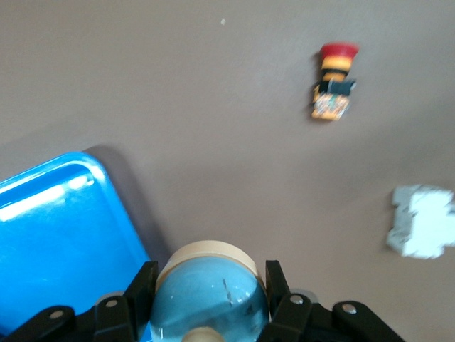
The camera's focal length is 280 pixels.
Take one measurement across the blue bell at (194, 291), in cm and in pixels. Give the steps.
Actual size ~ 5.5 cm
Edge pixels: (156, 291), (265, 291)
Size in pixels = 265 - 156 = 109 px
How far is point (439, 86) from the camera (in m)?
0.320
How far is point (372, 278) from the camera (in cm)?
36.0
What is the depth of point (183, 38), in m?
0.314
